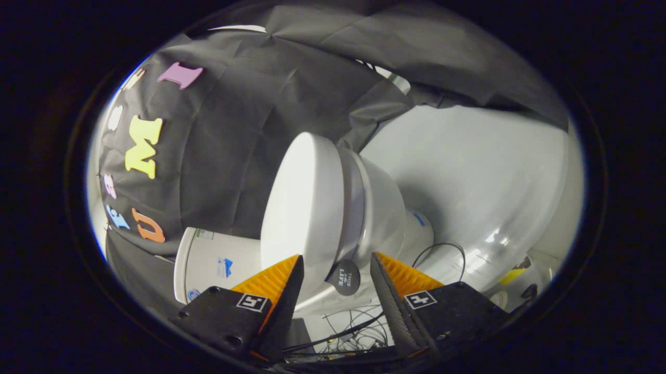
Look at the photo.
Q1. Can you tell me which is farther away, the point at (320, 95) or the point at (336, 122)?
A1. The point at (336, 122).

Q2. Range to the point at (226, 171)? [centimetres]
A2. 81 cm.

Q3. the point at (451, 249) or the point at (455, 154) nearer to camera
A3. The point at (451, 249).

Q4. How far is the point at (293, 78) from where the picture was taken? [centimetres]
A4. 65 cm.

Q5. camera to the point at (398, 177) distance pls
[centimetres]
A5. 68 cm.

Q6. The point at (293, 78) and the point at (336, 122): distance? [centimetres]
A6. 39 cm.

